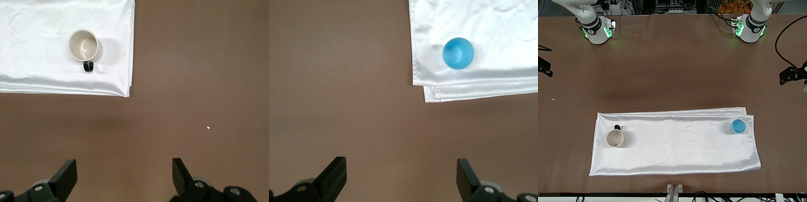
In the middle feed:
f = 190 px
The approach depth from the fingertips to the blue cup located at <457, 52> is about thirty-three centimetres.
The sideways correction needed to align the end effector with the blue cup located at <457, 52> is twelve centimetres right.
